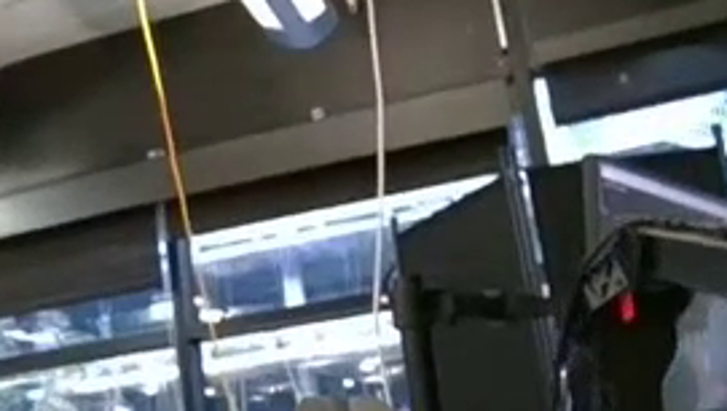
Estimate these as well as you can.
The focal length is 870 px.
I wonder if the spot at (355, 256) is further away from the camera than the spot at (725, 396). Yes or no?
yes
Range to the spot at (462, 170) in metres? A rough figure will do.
3.5
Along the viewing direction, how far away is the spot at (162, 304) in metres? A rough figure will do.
3.6
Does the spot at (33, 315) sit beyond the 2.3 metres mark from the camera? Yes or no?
yes
